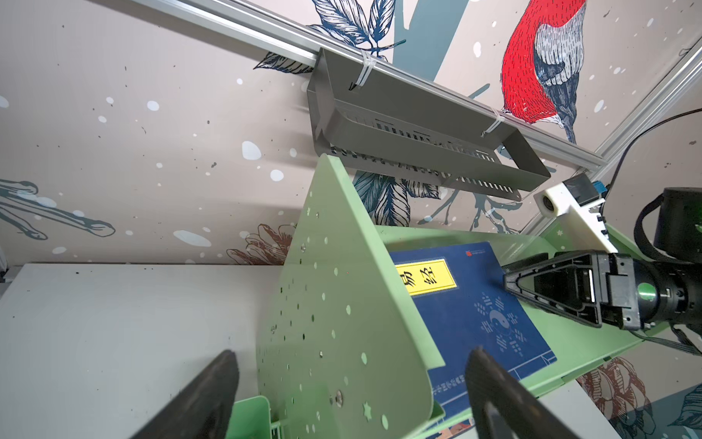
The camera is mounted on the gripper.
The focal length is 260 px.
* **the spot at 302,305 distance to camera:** 0.25 m.
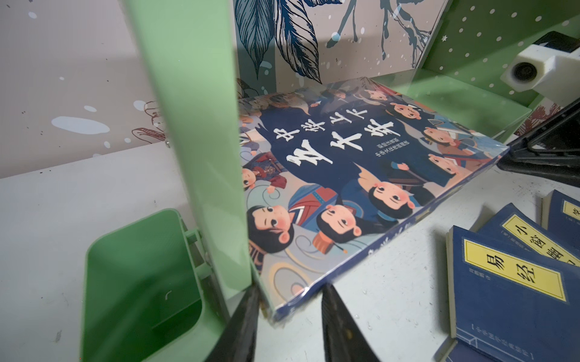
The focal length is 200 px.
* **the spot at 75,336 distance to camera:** 0.19 m.
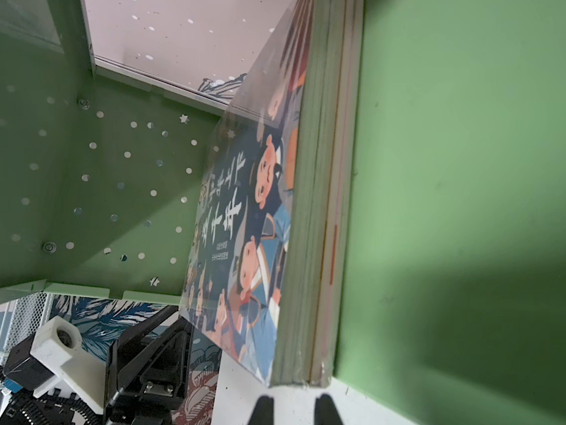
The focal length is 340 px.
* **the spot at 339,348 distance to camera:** 0.13 m.
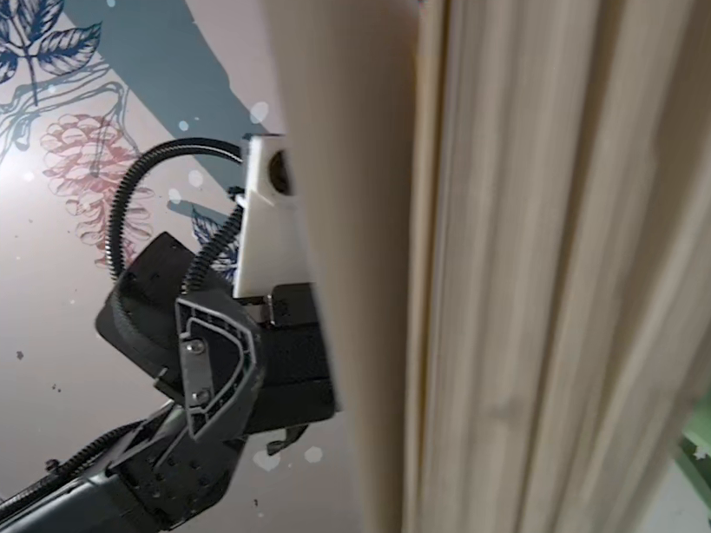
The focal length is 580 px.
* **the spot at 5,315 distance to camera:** 0.76 m.
